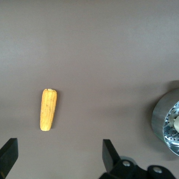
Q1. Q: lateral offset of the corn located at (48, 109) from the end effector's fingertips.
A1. About 6.5 centimeters left.

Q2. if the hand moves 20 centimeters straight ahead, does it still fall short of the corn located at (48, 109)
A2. yes

